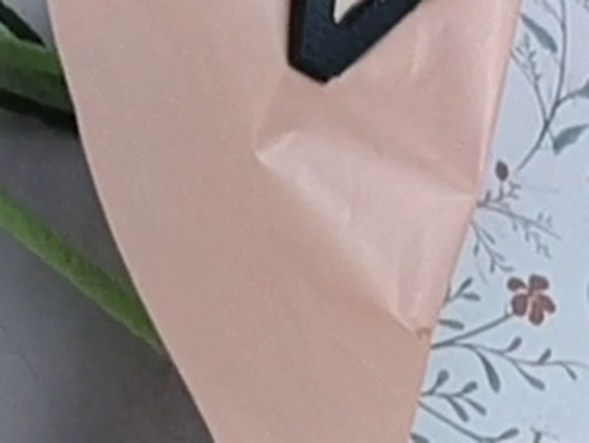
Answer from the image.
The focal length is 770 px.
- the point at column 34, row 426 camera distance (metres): 0.164
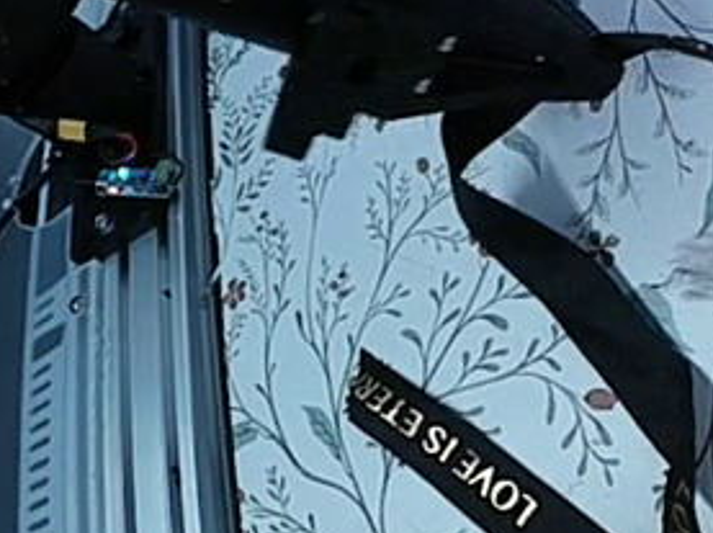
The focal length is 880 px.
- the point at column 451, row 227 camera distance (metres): 0.341
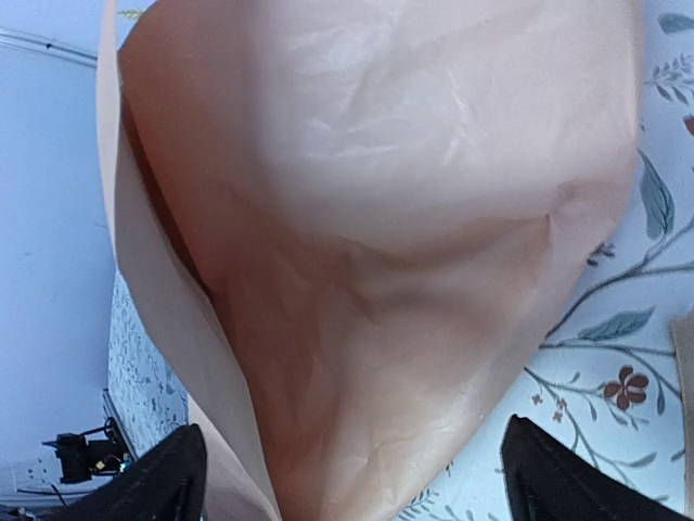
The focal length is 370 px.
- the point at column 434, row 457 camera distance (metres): 0.141
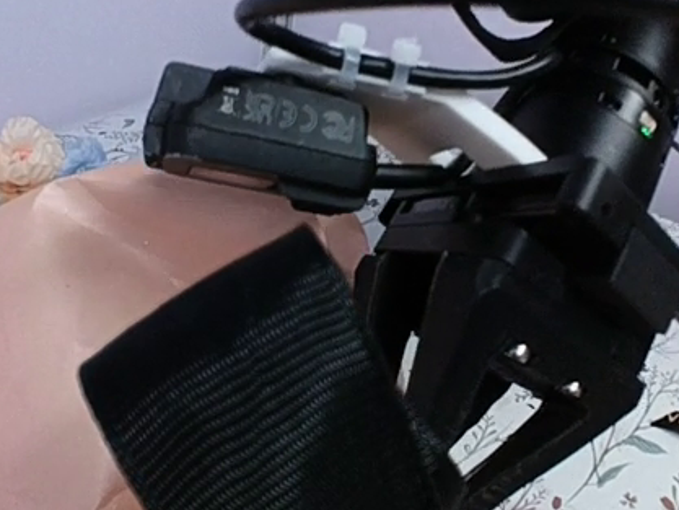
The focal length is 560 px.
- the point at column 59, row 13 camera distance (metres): 0.496
